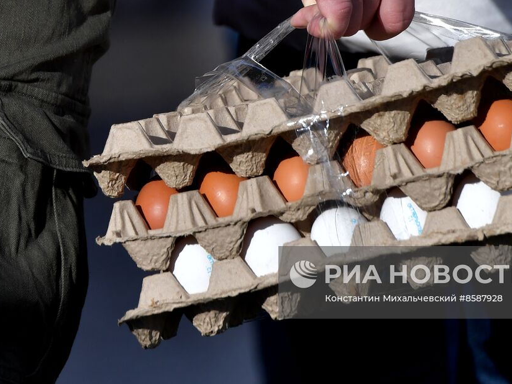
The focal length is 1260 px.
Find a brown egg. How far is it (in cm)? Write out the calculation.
Pixel: (361, 160)
Endpoints: (356, 186), (365, 134)
Apparent size = √((365 - 356)² + (186 - 134)²) = 53 px
True size ≈ 3.6 cm
Distance = focal length × true size / apparent size = 1260 × 3.6 / 53 = 85.6 cm
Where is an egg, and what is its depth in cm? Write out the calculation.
Pixel: (266, 244)
Endpoints: (251, 270), (279, 219)
Apparent size = √((279 - 251)² + (270 - 219)²) = 58 px
True size ≈ 4.0 cm
Distance = focal length × true size / apparent size = 1260 × 4.0 / 58 = 86.9 cm
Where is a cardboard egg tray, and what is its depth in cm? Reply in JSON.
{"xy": [363, 108], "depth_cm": 83.8}
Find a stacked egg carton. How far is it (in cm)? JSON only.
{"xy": [395, 166], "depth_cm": 84.8}
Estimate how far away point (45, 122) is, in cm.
91.2
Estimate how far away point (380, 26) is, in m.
0.920
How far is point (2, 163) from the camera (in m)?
0.885
